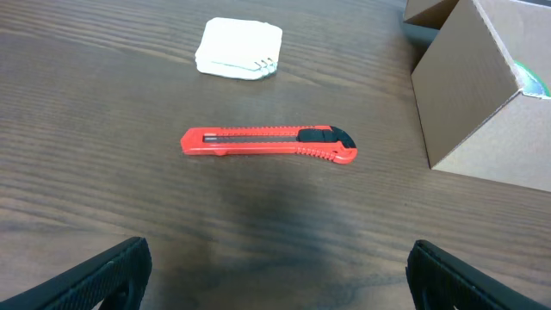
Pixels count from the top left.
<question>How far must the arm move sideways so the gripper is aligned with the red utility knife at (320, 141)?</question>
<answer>Should be 0.04 meters to the right.</answer>
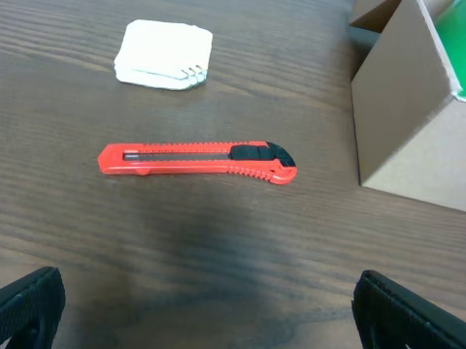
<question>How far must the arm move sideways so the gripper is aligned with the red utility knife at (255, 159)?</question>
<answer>Should be 0.04 meters to the right.</answer>
